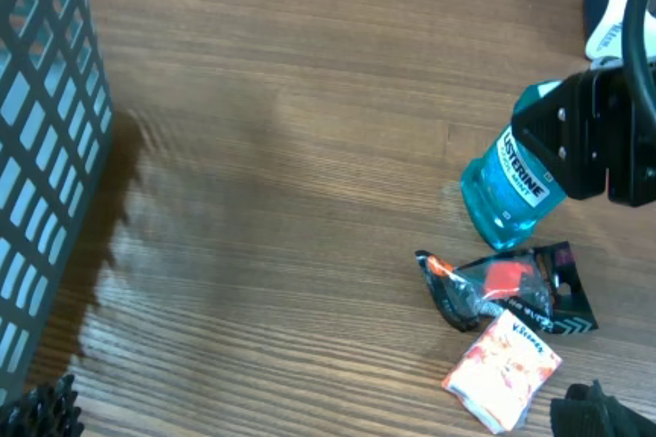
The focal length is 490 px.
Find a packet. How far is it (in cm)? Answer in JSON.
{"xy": [510, 363], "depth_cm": 34.7}
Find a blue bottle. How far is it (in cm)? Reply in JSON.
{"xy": [514, 193], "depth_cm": 36.0}
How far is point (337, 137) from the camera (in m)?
0.449
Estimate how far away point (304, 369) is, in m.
0.367
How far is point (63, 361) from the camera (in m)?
0.356
